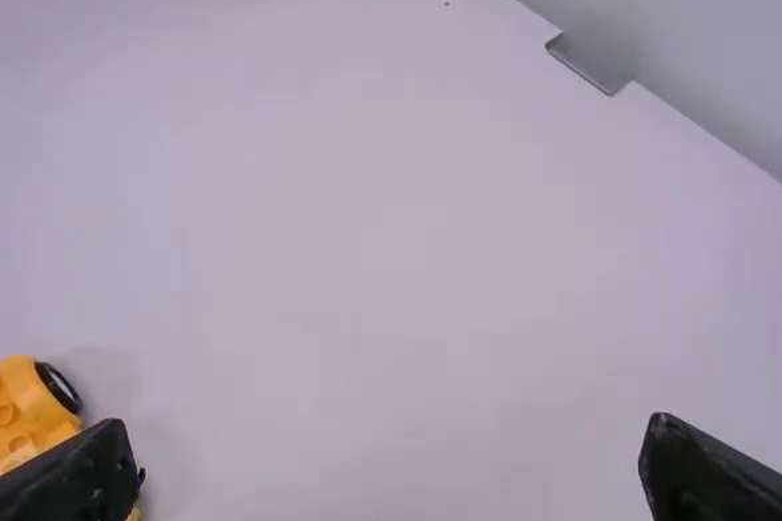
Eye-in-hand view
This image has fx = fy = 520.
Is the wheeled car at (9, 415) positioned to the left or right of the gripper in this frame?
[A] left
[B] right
A
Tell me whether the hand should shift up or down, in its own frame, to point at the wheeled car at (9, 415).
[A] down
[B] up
A
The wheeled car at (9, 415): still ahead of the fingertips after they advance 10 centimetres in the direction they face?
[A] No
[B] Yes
A
